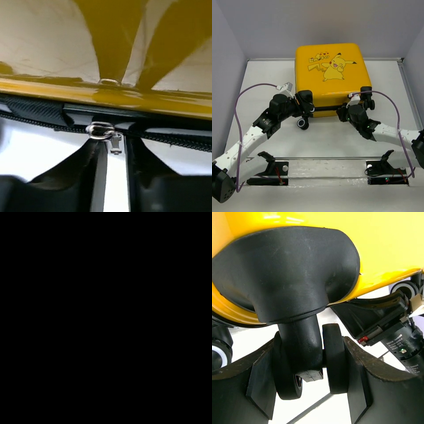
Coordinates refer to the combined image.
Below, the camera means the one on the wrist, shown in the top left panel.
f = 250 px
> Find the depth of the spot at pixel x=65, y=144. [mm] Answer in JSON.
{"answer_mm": 267}
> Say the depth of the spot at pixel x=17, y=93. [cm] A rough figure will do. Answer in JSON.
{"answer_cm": 12}
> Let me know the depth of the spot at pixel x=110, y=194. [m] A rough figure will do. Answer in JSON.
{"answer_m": 0.24}
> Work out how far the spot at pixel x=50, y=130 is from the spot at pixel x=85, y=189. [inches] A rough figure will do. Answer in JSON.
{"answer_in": 8}
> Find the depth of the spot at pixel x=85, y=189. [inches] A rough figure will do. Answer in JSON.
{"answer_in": 3}
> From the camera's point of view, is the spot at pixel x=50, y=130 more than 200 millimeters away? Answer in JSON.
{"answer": true}
